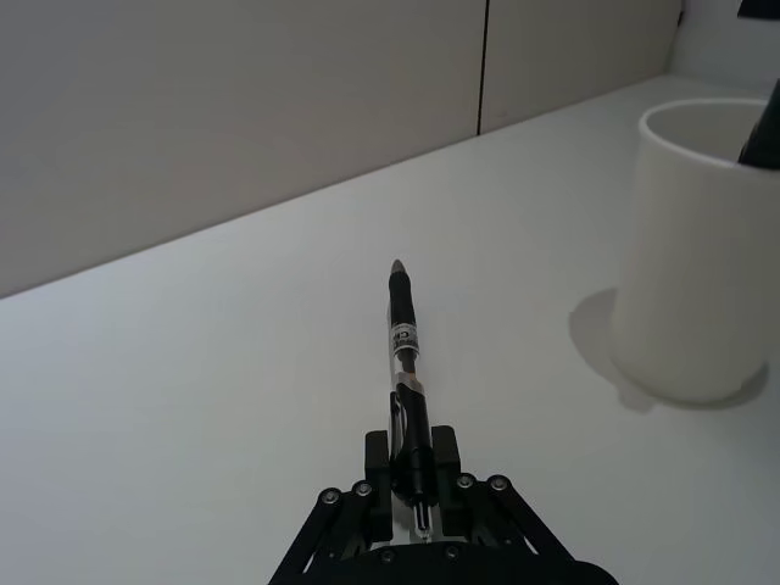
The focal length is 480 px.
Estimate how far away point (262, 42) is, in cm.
33.2
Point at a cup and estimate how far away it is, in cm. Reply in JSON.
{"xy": [701, 257], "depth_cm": 17.4}
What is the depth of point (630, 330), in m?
0.221
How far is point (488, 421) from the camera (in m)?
0.220
